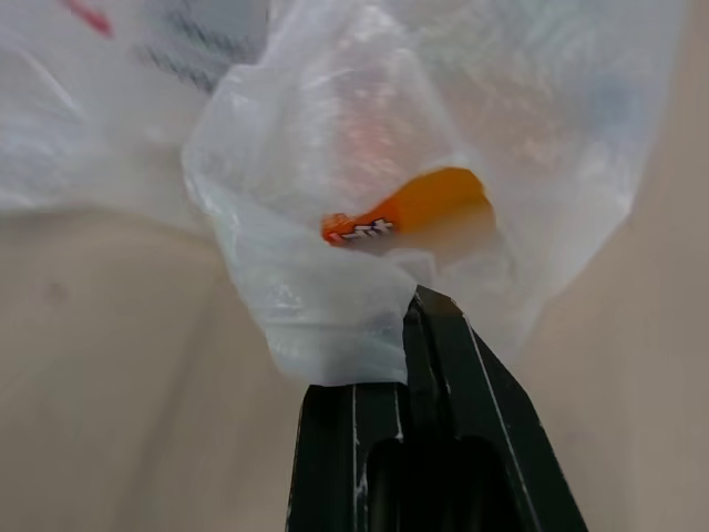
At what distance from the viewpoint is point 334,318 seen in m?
0.070

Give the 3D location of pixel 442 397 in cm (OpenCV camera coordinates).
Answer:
(1.3, 1.8, 6.1)

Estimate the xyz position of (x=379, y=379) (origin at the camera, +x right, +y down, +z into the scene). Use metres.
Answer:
(0.004, 0.017, 0.064)

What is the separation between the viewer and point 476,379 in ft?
0.205

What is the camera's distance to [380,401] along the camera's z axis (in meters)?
0.060

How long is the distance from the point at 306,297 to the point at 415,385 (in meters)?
0.024

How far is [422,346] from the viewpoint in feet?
0.225

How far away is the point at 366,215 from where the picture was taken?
0.527ft

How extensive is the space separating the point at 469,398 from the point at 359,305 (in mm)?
22

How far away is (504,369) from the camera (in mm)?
65

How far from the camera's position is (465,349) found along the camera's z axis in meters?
0.067

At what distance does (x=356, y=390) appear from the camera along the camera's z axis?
0.204 feet

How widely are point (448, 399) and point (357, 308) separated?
0.80 inches

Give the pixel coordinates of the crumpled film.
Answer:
[321, 321]
